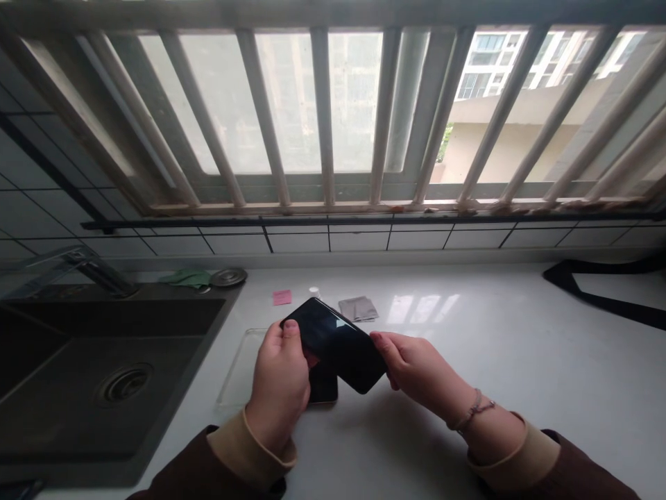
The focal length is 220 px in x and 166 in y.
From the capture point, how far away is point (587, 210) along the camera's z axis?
1.598 feet

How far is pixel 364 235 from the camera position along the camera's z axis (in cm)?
54.7

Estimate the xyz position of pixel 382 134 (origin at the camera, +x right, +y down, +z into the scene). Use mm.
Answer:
(87, -271, 392)

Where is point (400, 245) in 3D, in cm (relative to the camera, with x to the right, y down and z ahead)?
(17.6, -1.6, 57.1)

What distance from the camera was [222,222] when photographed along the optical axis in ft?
1.717

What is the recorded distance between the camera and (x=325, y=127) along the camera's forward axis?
0.386 meters

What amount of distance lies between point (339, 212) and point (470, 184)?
0.290m

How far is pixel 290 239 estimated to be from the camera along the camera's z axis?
0.564 metres

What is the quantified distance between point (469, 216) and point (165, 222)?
70.0cm

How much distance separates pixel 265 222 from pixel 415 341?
42.9 cm

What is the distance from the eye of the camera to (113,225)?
0.517m

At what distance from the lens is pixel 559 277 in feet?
1.725

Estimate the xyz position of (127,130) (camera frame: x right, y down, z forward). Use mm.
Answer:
(-409, -317, 461)

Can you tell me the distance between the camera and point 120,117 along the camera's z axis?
448 mm

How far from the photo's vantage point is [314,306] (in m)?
0.352
